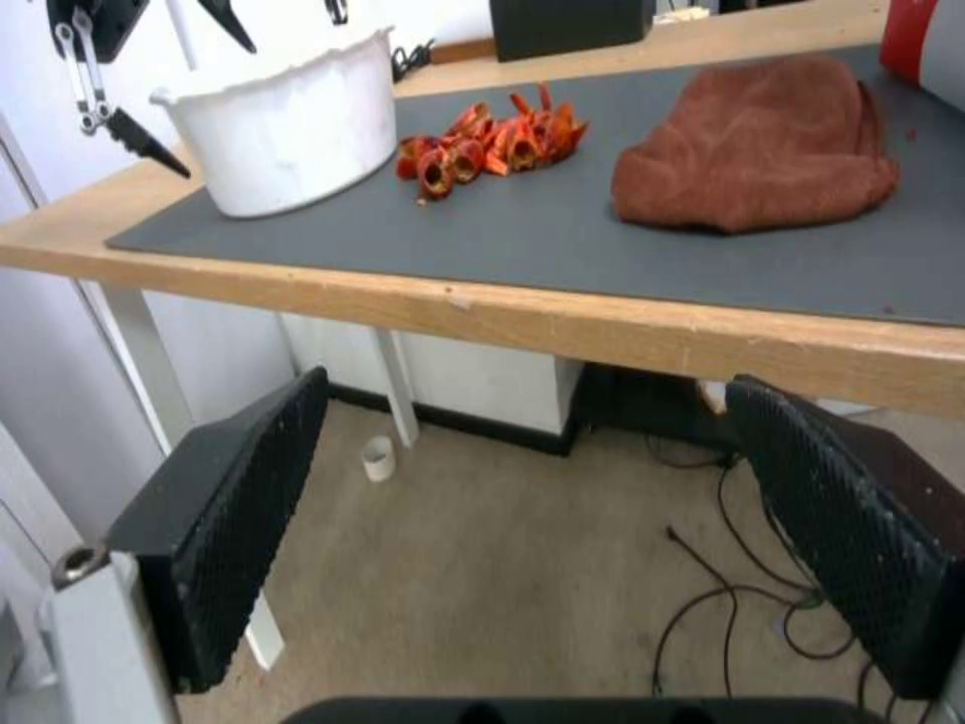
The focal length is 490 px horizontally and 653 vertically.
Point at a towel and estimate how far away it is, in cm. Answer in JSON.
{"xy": [755, 150], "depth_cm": 28.1}
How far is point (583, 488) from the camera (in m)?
1.19
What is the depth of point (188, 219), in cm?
49.6
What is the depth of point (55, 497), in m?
1.08
